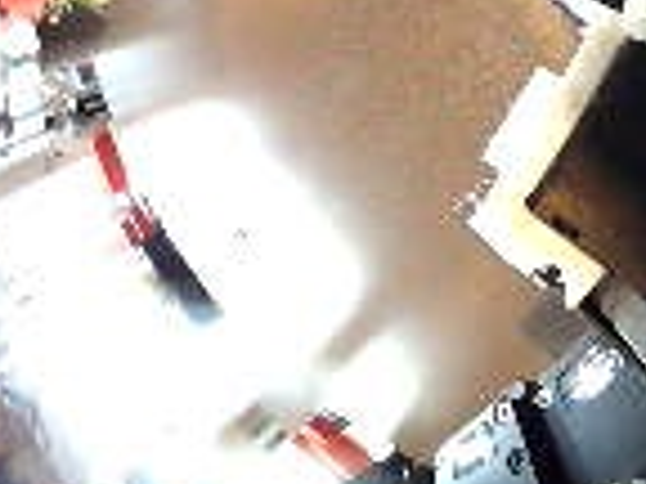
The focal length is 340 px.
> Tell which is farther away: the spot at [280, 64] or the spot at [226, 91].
The spot at [226, 91].
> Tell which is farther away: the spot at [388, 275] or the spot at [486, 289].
The spot at [388, 275].
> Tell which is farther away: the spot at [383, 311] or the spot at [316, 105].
The spot at [383, 311].
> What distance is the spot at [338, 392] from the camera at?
306 mm.
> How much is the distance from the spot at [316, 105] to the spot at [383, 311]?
91 mm.
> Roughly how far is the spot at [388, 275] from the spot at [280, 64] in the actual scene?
86 mm.
